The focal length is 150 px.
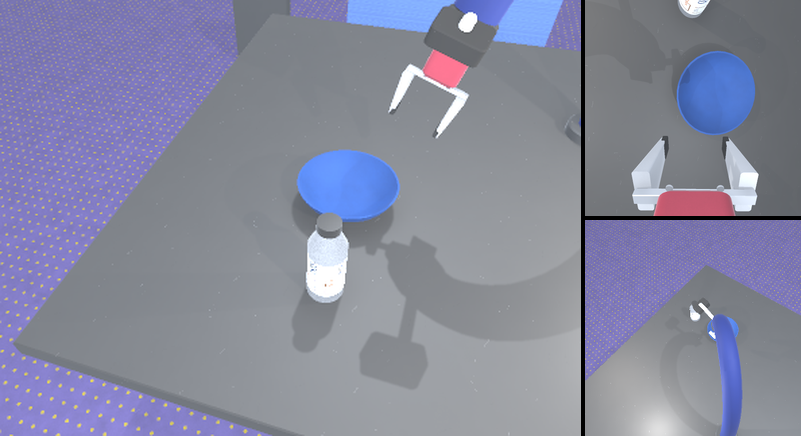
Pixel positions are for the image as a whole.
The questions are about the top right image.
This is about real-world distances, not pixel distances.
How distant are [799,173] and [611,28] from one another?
57.7cm

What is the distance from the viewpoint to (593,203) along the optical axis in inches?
11.81

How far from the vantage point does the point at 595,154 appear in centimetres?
28.4

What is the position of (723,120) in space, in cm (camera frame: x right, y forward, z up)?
(6.4, 31.3, -2.7)

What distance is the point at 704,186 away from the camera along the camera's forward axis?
35.3cm

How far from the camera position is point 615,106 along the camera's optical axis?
0.276 m

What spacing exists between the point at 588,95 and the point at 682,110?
6.56 inches

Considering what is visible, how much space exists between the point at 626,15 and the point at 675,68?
0.119 m

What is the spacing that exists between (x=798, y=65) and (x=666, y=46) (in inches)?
12.35

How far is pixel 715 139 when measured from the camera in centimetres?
33.7

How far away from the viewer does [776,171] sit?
0.399 metres

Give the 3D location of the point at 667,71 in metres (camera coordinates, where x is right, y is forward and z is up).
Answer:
(-0.049, 0.286, 0.071)

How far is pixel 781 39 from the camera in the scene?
33.0 centimetres

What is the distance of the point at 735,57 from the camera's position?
10.64 inches

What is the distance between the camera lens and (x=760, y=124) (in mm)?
359

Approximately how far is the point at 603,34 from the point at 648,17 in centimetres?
8.1

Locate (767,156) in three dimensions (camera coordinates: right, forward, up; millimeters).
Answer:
(197, 382, -125)
